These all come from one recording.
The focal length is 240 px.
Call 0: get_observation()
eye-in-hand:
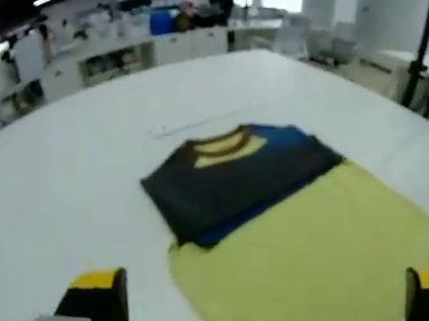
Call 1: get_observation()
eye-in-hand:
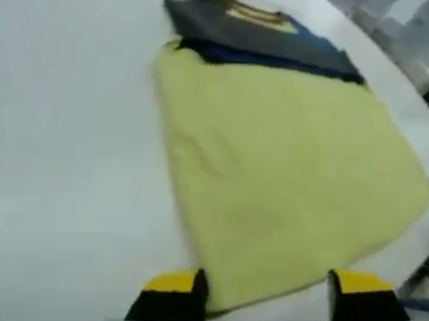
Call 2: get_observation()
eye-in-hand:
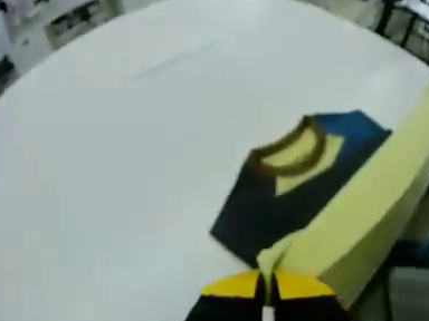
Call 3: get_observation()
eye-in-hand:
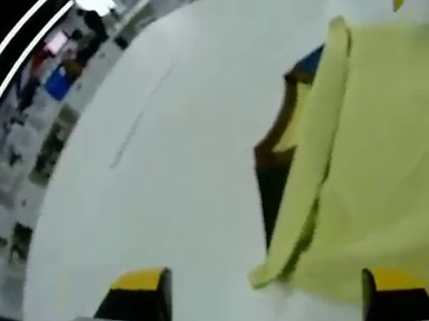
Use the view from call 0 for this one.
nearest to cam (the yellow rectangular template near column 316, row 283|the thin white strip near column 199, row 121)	the yellow rectangular template
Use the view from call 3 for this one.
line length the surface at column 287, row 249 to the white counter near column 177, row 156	22 cm
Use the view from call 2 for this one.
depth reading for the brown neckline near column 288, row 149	34 cm
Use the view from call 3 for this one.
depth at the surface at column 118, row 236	36 cm
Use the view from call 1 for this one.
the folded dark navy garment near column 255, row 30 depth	32 cm
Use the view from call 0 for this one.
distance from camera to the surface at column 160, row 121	58 cm
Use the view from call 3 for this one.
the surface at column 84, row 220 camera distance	46 cm
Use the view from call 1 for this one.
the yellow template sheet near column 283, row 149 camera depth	19 cm
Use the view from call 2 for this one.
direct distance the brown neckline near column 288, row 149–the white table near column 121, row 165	26 cm
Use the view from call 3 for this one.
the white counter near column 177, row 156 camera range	35 cm
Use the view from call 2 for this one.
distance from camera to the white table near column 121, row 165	36 cm
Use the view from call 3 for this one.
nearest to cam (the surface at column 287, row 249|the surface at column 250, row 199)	the surface at column 287, row 249
